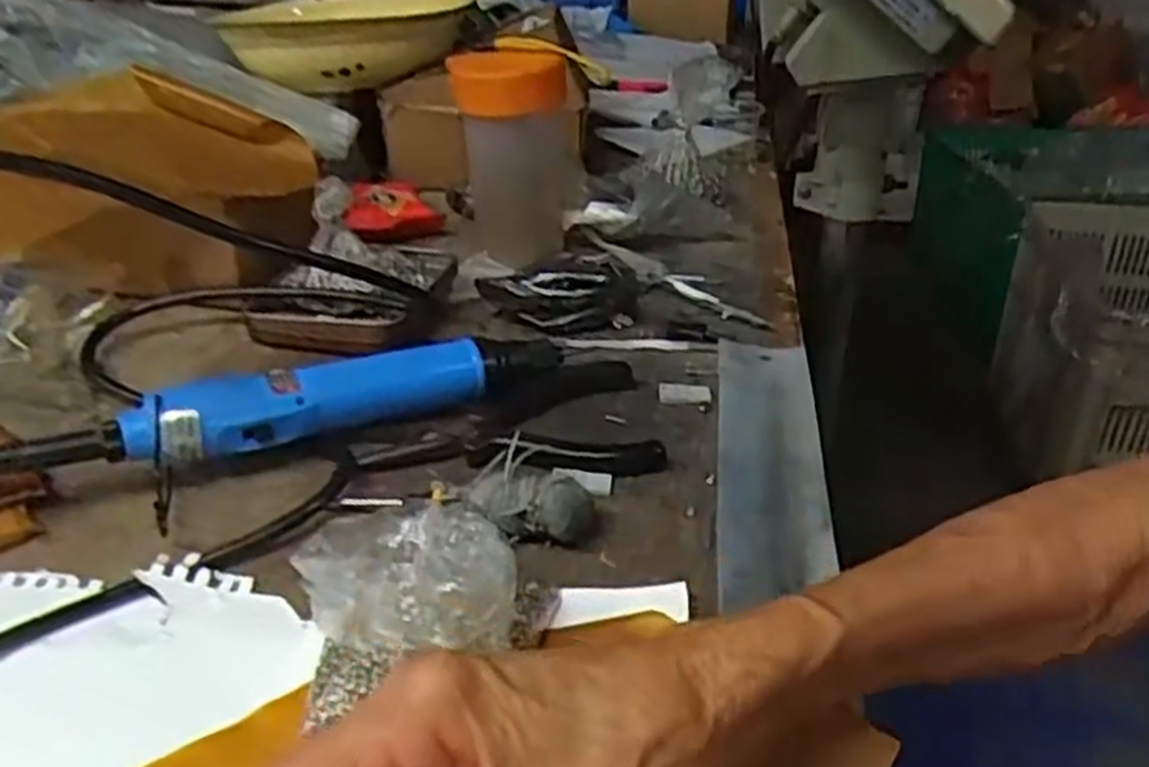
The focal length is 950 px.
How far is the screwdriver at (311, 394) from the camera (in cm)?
46.3
